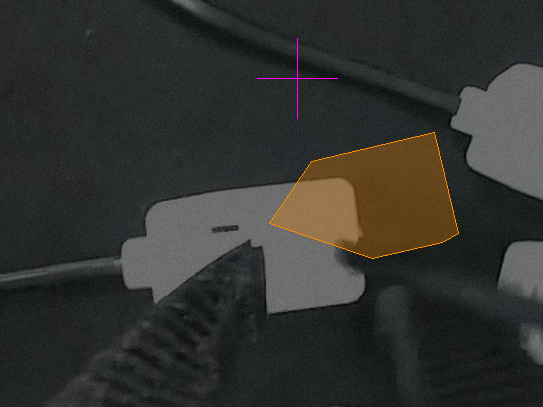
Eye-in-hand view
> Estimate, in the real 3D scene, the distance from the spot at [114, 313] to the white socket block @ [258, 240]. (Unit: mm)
48 millimeters
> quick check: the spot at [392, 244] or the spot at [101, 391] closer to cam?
the spot at [101, 391]
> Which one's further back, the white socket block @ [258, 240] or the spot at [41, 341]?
the spot at [41, 341]
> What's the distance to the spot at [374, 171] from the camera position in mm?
163 millimeters
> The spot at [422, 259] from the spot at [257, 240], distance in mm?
51 millimeters
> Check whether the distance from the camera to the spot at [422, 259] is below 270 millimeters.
yep
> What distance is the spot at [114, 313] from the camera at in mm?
161 millimeters
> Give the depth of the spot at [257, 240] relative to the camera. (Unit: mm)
138 millimeters
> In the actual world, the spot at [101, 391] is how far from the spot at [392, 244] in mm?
91 millimeters
